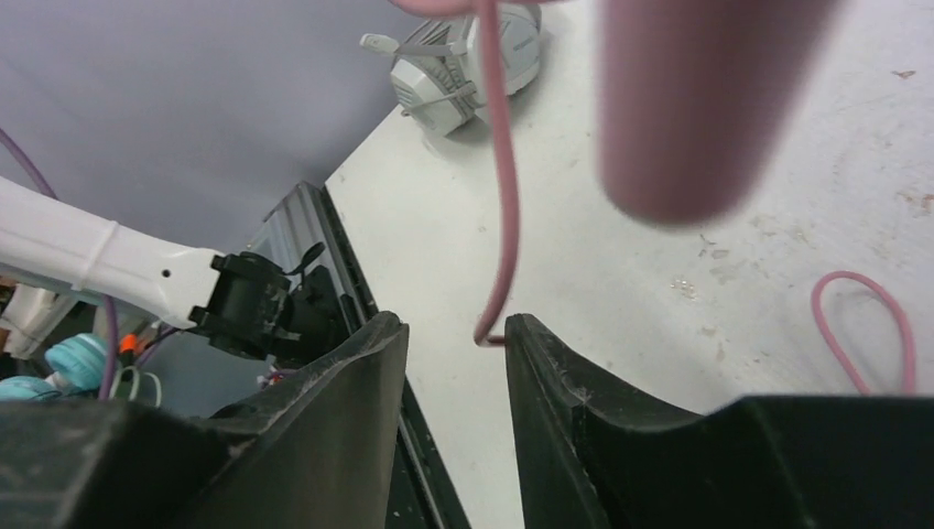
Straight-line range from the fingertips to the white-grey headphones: 37.4 cm.
